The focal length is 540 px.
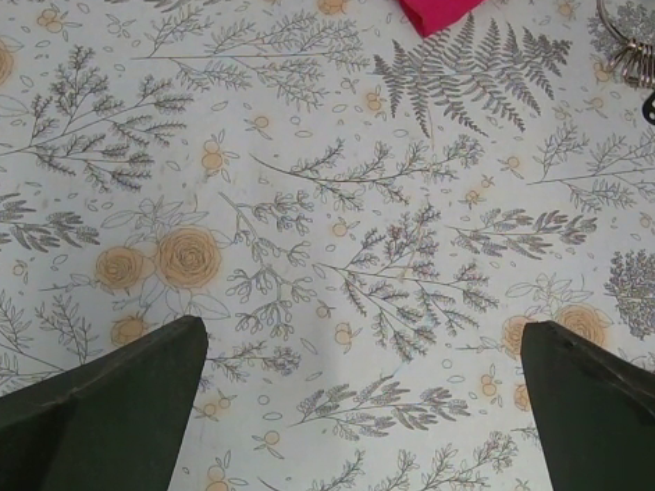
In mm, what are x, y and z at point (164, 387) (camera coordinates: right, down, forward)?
(-37, 32, 124)

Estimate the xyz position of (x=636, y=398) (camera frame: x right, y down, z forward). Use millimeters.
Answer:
(52, 26, 85)

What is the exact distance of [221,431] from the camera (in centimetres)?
32.0

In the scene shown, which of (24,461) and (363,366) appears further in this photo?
(363,366)

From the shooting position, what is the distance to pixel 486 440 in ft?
1.081

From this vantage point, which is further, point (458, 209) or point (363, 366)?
point (458, 209)

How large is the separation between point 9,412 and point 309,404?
25.6cm

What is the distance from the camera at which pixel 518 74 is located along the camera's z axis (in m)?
0.394

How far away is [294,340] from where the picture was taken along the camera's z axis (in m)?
0.336

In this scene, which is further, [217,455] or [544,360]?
[217,455]

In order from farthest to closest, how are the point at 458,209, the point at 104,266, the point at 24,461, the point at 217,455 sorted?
the point at 458,209, the point at 104,266, the point at 217,455, the point at 24,461

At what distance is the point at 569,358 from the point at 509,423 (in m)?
0.245

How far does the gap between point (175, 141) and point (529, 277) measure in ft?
0.823

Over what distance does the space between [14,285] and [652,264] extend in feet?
1.372

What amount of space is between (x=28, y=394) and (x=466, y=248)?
303mm

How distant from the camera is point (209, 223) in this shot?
349 mm

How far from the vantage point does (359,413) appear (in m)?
0.328

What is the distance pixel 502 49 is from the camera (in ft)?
1.304

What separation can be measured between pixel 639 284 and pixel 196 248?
0.303 metres

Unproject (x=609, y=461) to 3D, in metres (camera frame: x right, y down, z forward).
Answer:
(0.052, 0.039, 0.093)

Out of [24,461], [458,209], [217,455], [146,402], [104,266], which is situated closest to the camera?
[24,461]

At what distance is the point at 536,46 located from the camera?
401 mm

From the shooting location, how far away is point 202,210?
35.1cm
